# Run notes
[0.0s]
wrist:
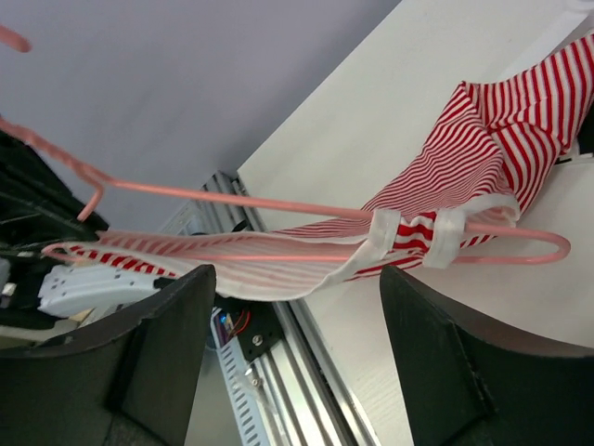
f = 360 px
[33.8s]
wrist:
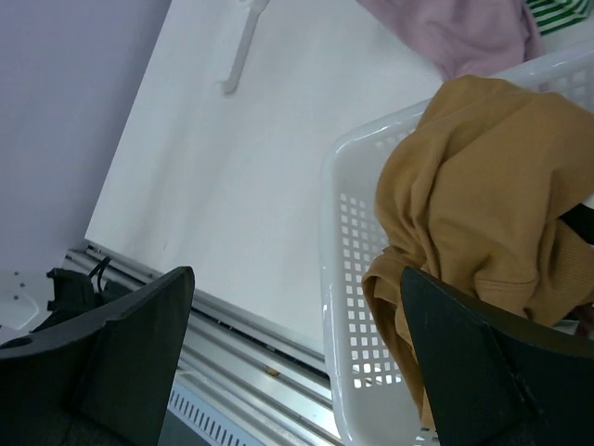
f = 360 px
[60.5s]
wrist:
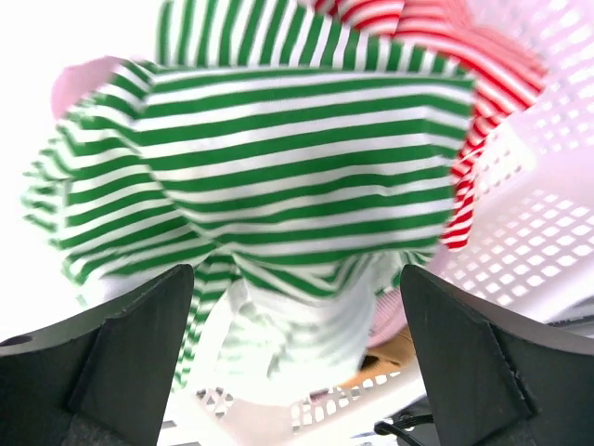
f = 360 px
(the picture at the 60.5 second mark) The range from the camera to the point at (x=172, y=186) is 14.5 centimetres.
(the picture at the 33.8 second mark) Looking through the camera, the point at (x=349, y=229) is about 32.2 centimetres away.
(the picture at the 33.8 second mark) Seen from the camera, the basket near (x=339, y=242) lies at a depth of 30.8 centimetres.
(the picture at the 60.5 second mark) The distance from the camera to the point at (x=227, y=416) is 24.4 centimetres.
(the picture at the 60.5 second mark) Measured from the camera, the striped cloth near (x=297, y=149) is 14.0 centimetres away.
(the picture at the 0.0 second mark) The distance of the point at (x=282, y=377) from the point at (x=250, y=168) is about 39.5 centimetres.
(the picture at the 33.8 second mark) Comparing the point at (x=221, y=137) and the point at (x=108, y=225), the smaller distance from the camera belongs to the point at (x=221, y=137).
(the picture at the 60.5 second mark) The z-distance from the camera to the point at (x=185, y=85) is 14.0 centimetres.
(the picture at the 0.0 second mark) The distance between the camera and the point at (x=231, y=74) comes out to 64.8 centimetres.
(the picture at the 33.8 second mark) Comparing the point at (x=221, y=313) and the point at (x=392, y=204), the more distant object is the point at (x=221, y=313).
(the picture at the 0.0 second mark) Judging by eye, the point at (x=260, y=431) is 44.9 centimetres from the camera.
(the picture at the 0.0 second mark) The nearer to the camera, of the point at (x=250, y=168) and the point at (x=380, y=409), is the point at (x=380, y=409).
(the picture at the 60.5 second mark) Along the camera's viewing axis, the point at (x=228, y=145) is 13.9 centimetres out.
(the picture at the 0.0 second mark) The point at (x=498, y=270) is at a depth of 36.5 centimetres.
